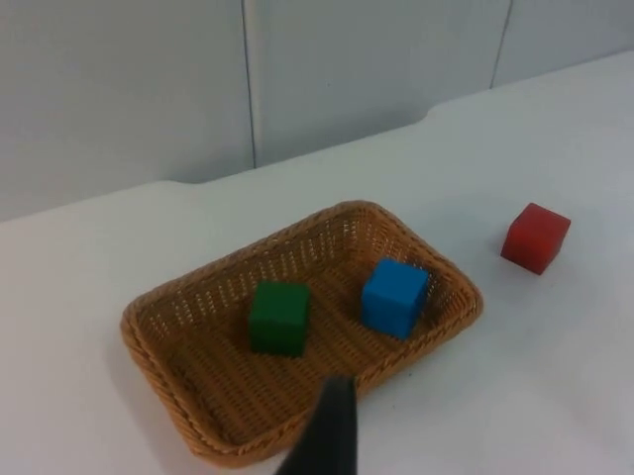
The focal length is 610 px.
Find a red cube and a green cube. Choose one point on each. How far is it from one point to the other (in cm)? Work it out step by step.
Red cube: at (538, 232), depth: about 64.5 cm
Green cube: at (278, 319), depth: about 53.5 cm
Offset in the image plane: about 27.8 cm
Depth offset = 64.5 - 53.5 = 11.0 cm
Total distance = sqrt(offset in the image plane^2 + depth offset^2) = sqrt(27.8^2 + 11.0^2) = 29.9 cm
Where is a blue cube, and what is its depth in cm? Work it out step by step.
Pixel: (394, 292)
Opposite edges: (381, 330), (405, 264)
Size in pixels = sqrt((405 - 381)^2 + (330 - 264)^2) = 70 px
Real size: about 6.8 cm
Distance from the camera = focal length * real size / size in pixels = 610 * 6.8 / 70 = 59.3 cm
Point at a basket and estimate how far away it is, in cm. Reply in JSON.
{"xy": [239, 405], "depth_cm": 53.1}
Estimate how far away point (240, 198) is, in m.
0.75
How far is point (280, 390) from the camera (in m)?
0.54
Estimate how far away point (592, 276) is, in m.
0.67
